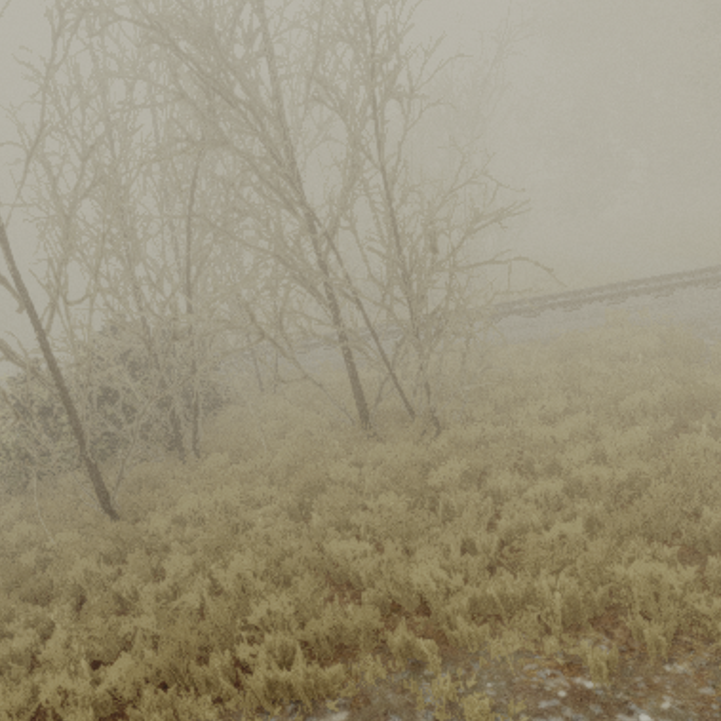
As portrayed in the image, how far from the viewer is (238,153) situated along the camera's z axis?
34.4ft

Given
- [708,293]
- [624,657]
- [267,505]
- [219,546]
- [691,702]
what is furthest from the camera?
[708,293]

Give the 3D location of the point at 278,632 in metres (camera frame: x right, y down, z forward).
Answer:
(-0.84, 2.71, 5.88)

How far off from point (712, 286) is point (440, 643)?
43.3 ft

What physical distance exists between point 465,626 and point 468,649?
8.3 inches

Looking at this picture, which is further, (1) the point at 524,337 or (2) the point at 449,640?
(1) the point at 524,337

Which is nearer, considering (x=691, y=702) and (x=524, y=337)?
(x=691, y=702)

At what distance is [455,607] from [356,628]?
1.00 m

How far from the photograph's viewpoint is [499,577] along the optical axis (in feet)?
20.9

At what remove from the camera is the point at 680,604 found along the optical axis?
565cm

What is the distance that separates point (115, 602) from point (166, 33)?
8.44m

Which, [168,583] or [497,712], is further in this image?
[168,583]

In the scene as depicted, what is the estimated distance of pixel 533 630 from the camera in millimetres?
5843

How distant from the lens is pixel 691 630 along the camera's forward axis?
5.56 m

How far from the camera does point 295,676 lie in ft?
17.1

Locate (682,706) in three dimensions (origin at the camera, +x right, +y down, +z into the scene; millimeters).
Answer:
(2346, 2589, 4785)

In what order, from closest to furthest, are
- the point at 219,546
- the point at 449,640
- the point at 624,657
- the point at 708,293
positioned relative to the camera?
the point at 624,657, the point at 449,640, the point at 219,546, the point at 708,293

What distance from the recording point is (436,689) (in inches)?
205

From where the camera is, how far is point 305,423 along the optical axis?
12.9 meters

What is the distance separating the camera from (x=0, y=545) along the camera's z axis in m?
9.43
